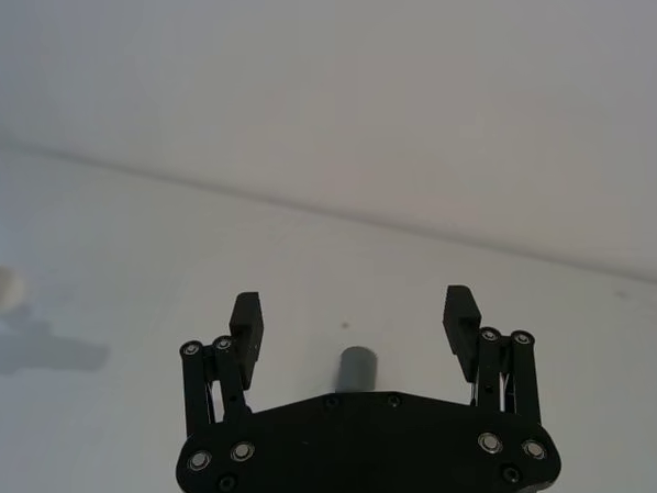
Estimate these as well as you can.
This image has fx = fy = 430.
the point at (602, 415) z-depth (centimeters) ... 28.1
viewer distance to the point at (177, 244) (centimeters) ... 42.6
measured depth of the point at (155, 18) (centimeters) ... 41.3
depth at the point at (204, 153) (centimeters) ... 49.0
